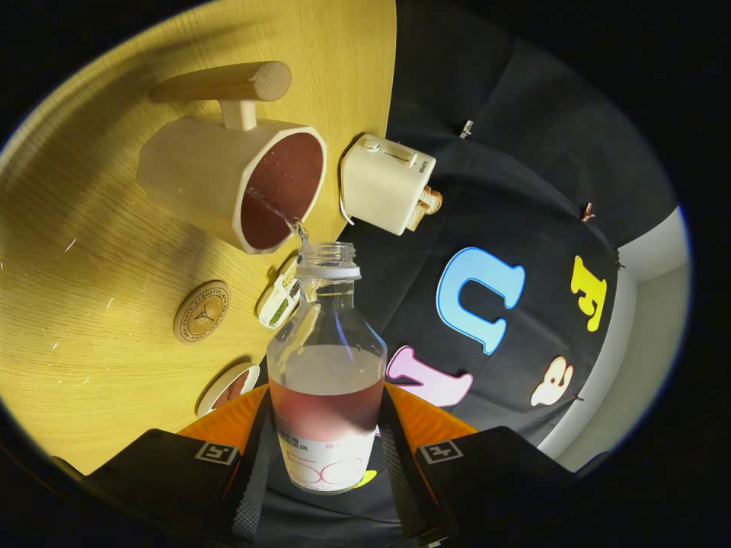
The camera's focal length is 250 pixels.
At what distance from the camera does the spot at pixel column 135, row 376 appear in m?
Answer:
Depth: 0.144 metres.
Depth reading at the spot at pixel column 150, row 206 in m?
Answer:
About 0.116 metres from the camera.
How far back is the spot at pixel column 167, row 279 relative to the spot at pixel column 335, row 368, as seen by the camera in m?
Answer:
By about 0.066 metres.
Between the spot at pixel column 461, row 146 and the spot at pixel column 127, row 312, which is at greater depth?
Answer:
That's the spot at pixel column 461, row 146.
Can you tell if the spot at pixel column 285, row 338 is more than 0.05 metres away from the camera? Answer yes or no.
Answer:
Yes.
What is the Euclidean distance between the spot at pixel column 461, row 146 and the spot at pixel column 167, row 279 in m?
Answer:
Estimated: 1.040 metres.
